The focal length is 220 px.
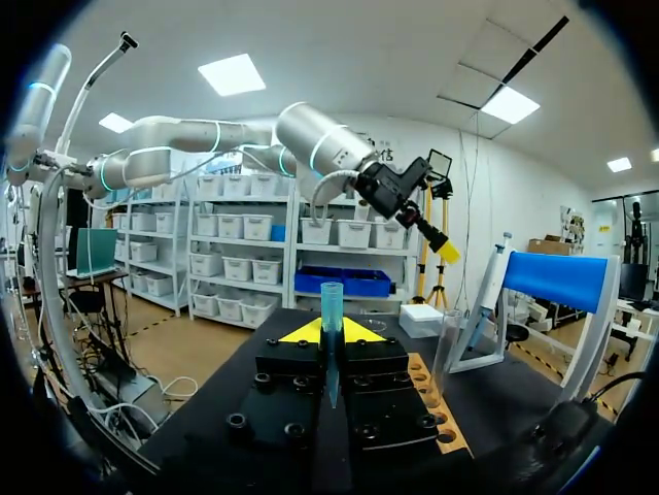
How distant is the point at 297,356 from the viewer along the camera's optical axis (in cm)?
7.9

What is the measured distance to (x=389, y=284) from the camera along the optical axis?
1821mm

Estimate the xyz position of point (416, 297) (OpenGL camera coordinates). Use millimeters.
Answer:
(729, -494, -1776)

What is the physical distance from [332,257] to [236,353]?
204.2 centimetres

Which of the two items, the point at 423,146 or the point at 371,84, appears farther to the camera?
the point at 423,146

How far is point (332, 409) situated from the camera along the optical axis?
0.272 meters

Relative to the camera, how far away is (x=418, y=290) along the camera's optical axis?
1774mm

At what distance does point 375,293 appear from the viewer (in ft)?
6.003

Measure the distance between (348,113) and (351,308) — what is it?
232.5 centimetres

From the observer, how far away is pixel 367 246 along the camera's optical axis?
1.857 meters

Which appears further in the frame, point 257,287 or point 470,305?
point 470,305

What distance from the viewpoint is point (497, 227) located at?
2.319 m

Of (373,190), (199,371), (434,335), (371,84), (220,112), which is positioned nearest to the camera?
(373,190)

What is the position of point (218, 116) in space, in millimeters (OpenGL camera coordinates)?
(-1620, 1764, -2376)

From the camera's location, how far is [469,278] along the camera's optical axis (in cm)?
234.2

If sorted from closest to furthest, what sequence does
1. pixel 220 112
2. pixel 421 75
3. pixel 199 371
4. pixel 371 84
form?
1. pixel 199 371
2. pixel 421 75
3. pixel 371 84
4. pixel 220 112

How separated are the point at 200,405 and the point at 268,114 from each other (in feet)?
10.064

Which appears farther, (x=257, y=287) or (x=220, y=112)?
(x=220, y=112)

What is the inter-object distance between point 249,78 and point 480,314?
2.539m

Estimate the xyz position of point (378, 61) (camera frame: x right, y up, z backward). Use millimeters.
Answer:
(404, 1631, -1439)

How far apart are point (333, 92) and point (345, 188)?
89.94 inches

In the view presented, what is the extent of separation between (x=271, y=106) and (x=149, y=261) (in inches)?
105.85

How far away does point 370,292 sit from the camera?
183.2cm
